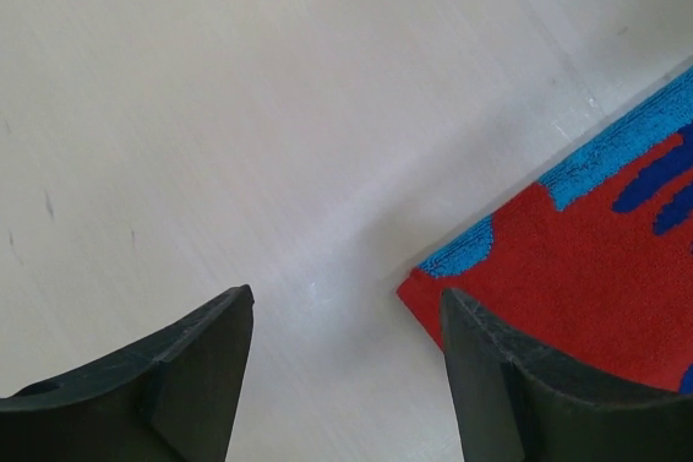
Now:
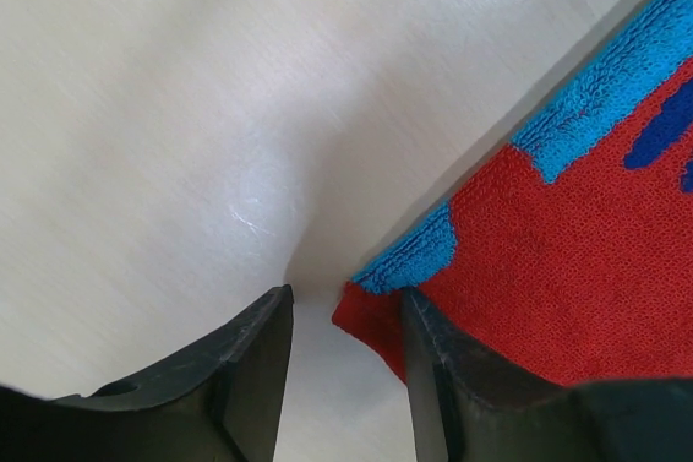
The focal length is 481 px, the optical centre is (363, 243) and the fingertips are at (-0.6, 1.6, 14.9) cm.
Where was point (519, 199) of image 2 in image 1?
[538, 218]
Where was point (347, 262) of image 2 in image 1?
[414, 247]
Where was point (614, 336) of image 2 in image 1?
[600, 336]
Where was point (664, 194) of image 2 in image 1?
[640, 233]
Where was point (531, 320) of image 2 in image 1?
[538, 311]
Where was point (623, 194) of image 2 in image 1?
[611, 229]
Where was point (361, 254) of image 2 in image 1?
[425, 245]
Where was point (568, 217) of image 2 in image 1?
[571, 238]
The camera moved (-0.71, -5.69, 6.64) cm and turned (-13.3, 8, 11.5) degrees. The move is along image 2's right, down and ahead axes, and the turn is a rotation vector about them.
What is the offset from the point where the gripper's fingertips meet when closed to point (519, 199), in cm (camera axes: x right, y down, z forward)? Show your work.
Match in image 1: (538, 218)
Lens distortion: small
Corrected for the turn = (538, 218) rotated by (13.3, -8, -11.5) degrees = (452, 78)
Disparity in y = 78 - 199 = -121 px
Pixels from centre = 78 - 243 = -165 px
Depth = (focal length × move down - pixels from centre × move ahead) / disparity = (481 × (-5.69) - (-165) × 6.64) / (-121) = (-2736.89 - (-1095.6)) / (-121) = -1641.29 / (-121) = 13.6 cm
Right of the camera = (x - centre x) × depth / focal length = (519 - 363) × 13.6 / 481 = 4.4 cm
Down from the camera = (y - centre y) × depth / focal length = (199 - 243) × 13.6 / 481 = -1.2 cm
From the fingertips = (right, down, depth) - fingertips = (4.4, -1.2, 13.6) - (-0.6, 1.6, 14.9) = (5.0, -2.8, -1.3) cm
Between the fingers? no
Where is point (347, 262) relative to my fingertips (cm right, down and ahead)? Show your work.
Match in image 1: (414, 247)
Lens distortion: small
Corrected for the turn = (414, 247) rotated by (13.3, -8, -11.5) degrees = (336, 131)
Disparity in y = 131 - 262 = -131 px
Pixels from centre = 131 - 243 = -112 px
Depth = (focal length × move down - pixels from centre × move ahead) / disparity = (481 × (-5.69) - (-112) × 6.64) / (-131) = (-2736.89 - (-743.68)) / (-131) = -1993.21 / (-131) = 15.2 cm
Right of the camera = (x - centre x) × depth / focal length = (347 - 363) × 15.2 / 481 = -0.5 cm
Down from the camera = (y - centre y) × depth / focal length = (262 - 243) × 15.2 / 481 = 0.6 cm
From the fingertips = (right, down, depth) - fingertips = (-0.5, 0.6, 15.2) - (-0.6, 1.6, 14.9) = (0.1, -1.0, 0.3) cm
Between the fingers? maybe
